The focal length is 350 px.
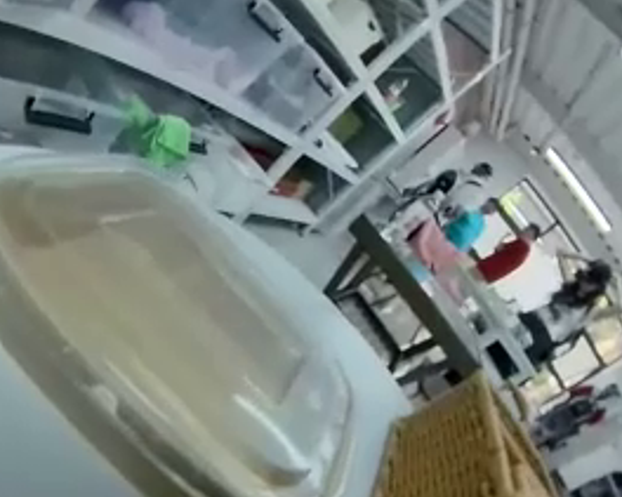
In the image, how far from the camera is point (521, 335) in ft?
6.438

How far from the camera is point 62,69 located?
89.5cm

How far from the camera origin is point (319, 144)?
1875 millimetres

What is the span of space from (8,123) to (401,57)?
2286mm

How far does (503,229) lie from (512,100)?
1716mm

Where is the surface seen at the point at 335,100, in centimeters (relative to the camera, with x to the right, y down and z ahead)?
(10.7, -62.7, 154.7)

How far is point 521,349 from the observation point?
184.0cm

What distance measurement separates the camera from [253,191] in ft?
4.955

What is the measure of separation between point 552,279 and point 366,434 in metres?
5.282

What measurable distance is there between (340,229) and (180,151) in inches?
88.68

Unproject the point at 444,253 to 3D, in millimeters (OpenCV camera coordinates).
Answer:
(1100, 9, 2967)

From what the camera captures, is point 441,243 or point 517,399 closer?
point 517,399

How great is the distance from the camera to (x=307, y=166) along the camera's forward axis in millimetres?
2392

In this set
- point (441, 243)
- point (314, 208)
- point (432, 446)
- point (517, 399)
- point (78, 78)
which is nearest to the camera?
point (432, 446)

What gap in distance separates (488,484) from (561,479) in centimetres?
628.5

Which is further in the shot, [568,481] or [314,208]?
[568,481]

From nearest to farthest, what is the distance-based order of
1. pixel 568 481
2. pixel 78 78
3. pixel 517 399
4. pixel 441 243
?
pixel 78 78, pixel 517 399, pixel 441 243, pixel 568 481

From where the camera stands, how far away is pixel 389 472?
0.212 meters

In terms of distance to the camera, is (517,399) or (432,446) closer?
(432,446)

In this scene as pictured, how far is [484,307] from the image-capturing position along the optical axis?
5.946 feet

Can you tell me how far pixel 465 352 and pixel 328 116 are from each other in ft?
3.730

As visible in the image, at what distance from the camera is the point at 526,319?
2.135m

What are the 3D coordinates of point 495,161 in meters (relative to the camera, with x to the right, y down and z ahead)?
(2.441, -1.252, 4.738)
